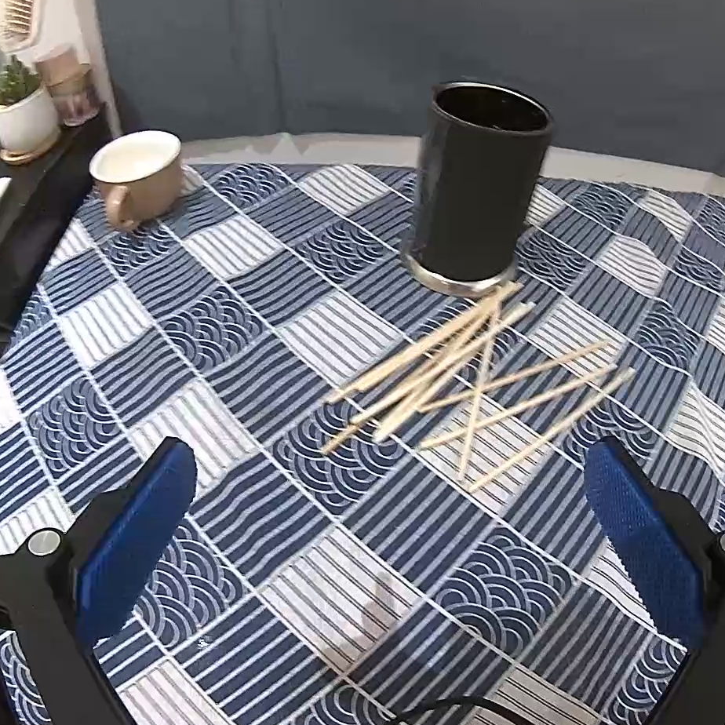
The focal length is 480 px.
[request] Between the beige mug near [138, 172] and the black cylindrical holder near [487, 140], which is nearer the lens?
[reply] the black cylindrical holder
[request] What's the camera depth reading for the cloth near [317, 597]? Roughly is fine.
[reply] 10 inches
[request] Looking at the picture, what's the actual width of the black cylindrical holder near [487, 140]? Roughly is fine.
[reply] 4 inches
